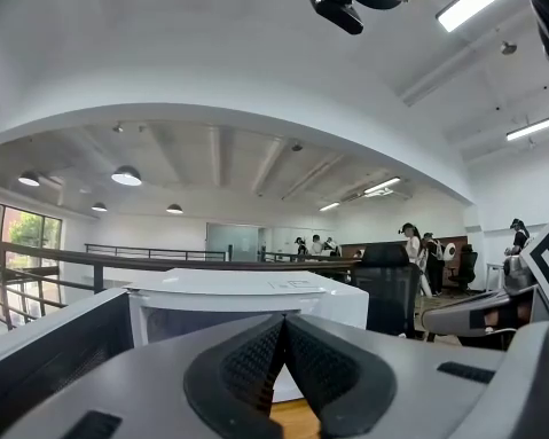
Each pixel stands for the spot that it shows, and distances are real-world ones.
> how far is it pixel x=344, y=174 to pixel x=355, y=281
13.9 ft
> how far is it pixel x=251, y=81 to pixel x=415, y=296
7.3 ft
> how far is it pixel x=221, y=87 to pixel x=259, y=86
1.1 ft
